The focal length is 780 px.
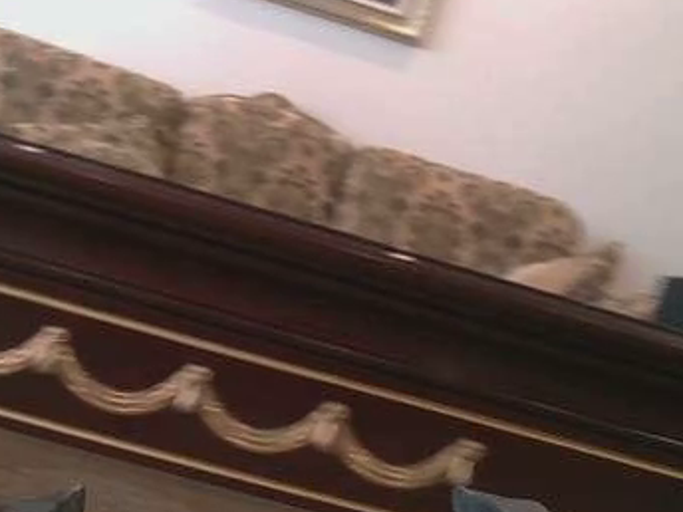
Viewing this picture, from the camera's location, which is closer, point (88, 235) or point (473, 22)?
point (88, 235)

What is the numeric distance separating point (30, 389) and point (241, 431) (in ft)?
0.539

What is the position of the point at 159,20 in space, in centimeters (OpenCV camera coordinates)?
(-62.0, -79.7, 265.5)

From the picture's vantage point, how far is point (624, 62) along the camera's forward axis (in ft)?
9.673

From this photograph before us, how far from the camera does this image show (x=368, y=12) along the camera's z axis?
9.106 feet

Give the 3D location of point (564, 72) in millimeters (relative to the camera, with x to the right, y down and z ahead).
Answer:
(766, -634, 2910)

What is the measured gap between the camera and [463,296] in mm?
584

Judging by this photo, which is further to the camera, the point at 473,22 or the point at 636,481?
the point at 473,22

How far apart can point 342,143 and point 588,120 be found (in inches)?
37.42

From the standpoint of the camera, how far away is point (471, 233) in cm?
247.2

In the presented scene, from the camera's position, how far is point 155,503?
1.357 metres

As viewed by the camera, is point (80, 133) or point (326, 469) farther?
point (80, 133)

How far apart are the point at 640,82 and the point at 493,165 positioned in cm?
60.1

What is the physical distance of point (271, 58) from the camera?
2.725 metres

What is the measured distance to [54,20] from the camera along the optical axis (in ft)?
8.496

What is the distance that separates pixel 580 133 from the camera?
114.90 inches

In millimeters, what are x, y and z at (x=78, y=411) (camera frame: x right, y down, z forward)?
(-200, 119, 566)

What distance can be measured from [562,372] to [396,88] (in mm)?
2285

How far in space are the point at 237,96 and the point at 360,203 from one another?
0.526 meters

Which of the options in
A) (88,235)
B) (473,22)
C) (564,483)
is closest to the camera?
(88,235)

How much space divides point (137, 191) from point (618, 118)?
2.681 m

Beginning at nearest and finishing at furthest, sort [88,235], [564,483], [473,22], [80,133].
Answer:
[88,235] < [564,483] < [80,133] < [473,22]

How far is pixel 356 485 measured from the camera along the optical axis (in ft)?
1.983
